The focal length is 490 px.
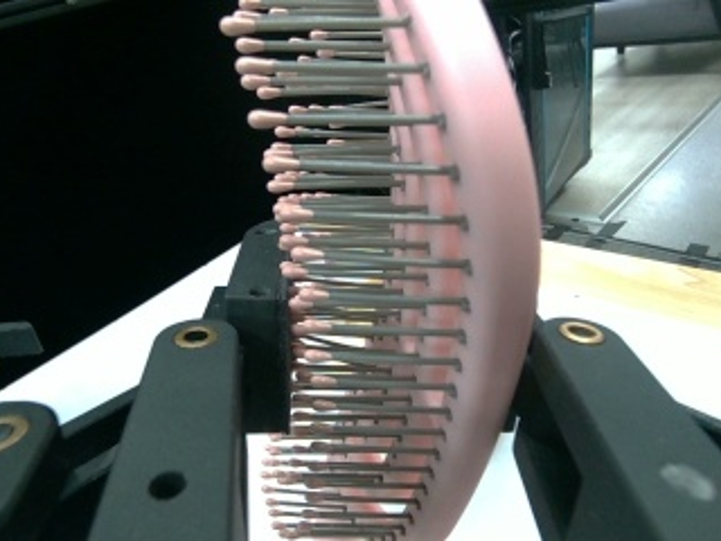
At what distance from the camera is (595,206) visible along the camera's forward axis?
1911 millimetres

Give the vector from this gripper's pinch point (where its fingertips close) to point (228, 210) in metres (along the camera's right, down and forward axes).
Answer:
(-0.359, -0.168, 1.194)

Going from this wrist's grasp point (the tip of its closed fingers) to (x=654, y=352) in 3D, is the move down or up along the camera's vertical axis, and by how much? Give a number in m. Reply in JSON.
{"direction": "down", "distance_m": 0.050}

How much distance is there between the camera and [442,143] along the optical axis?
0.069 meters

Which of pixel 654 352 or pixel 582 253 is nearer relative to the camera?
pixel 654 352

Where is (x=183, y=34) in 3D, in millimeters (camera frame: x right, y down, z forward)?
(-419, -557, 1123)

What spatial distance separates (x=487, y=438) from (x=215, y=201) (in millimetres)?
1278

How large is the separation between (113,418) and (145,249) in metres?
1.217

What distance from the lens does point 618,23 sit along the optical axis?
281.9 centimetres

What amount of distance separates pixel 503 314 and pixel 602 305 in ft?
1.228

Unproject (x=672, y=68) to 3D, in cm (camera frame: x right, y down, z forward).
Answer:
(186.2, -121.0, 306.3)

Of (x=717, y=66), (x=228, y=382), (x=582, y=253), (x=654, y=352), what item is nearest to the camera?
(x=228, y=382)

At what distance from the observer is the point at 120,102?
41.93 inches

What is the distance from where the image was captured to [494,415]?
0.078 metres

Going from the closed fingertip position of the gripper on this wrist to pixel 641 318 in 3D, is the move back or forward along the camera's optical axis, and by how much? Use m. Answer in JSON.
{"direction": "forward", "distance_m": 0.270}

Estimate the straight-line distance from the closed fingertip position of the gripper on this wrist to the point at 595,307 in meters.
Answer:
0.344

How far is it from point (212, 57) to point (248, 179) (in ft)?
1.039

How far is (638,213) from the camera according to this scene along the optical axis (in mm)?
1808

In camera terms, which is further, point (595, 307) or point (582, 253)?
point (582, 253)

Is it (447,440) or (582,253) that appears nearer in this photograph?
(447,440)

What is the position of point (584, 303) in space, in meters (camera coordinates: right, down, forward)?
(0.180, 0.026, 0.409)

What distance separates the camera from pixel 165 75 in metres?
1.118

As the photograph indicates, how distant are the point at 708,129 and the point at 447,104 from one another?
271.6 cm

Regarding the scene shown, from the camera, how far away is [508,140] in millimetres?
66

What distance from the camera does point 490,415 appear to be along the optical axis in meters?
0.078

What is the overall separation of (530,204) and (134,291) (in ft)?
4.155

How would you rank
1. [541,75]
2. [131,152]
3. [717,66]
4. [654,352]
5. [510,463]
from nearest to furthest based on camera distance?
[510,463]
[654,352]
[131,152]
[541,75]
[717,66]
